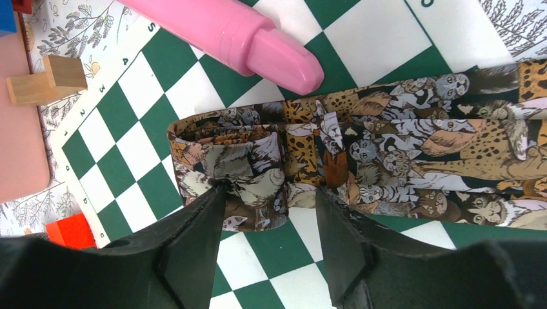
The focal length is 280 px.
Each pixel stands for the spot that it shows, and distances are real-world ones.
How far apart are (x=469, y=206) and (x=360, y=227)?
6.8 centimetres

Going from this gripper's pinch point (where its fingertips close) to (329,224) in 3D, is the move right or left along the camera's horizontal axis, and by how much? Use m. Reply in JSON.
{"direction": "right", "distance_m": 0.026}

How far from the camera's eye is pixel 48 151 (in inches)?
11.13

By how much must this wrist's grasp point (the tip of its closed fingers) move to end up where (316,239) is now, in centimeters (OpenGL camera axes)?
(2.7, -3.1, -1.7)

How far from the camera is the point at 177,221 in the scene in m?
0.09

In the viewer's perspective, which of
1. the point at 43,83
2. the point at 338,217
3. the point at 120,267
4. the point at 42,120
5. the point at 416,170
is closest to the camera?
the point at 120,267

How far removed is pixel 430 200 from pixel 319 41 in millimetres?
96

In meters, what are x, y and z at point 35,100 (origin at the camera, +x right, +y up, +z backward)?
(-0.218, 0.052, -0.250)

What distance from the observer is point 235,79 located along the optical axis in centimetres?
17.0

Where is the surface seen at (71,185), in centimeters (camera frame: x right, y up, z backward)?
(-20.2, -2.8, -27.3)

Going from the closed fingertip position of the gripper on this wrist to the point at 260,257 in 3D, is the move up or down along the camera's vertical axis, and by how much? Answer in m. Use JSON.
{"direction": "down", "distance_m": 0.049}

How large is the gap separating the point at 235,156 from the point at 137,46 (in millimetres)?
134

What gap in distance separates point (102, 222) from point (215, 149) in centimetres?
19.9

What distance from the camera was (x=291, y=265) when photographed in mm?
177

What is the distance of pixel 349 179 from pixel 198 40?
0.10 metres

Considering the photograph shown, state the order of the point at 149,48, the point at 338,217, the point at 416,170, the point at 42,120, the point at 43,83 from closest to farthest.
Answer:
the point at 338,217
the point at 416,170
the point at 149,48
the point at 43,83
the point at 42,120

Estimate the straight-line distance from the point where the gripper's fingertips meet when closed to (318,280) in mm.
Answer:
68

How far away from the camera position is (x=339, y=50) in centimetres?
14.1

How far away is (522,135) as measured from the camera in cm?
10.5

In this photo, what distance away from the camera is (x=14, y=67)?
252 millimetres

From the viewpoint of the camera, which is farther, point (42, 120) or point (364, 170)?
point (42, 120)

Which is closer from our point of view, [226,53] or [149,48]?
[226,53]

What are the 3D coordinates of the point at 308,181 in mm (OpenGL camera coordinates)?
(18, -13, -151)

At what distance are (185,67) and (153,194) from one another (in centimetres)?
10.5

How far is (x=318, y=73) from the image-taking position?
0.13m

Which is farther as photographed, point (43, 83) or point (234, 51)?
point (43, 83)

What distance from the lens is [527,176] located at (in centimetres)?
10.8
